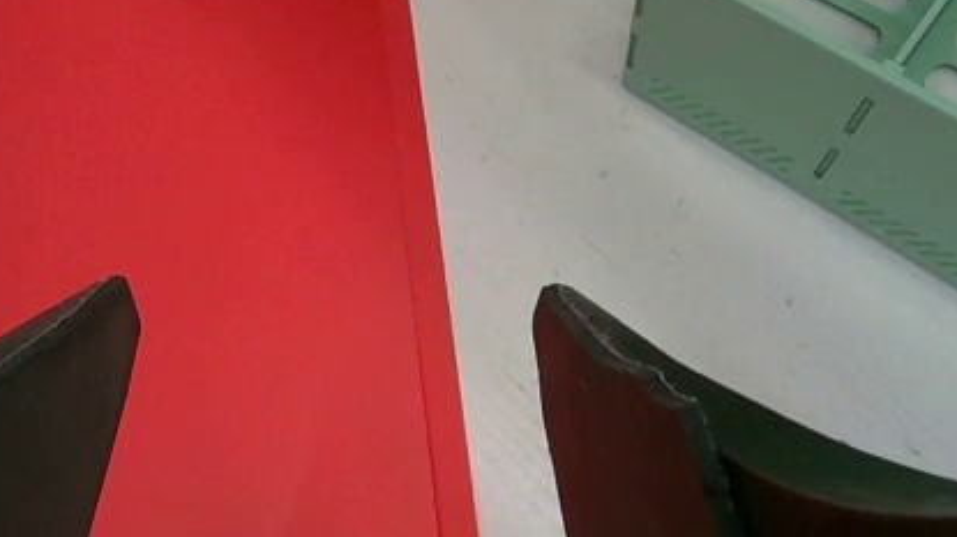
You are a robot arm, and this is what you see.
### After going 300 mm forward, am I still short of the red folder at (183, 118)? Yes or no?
no

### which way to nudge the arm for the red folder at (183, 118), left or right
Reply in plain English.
Left, judging by the image.

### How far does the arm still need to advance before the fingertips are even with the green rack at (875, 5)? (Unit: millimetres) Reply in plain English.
209 mm ahead.

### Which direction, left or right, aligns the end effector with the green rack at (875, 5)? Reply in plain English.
Easy: right.

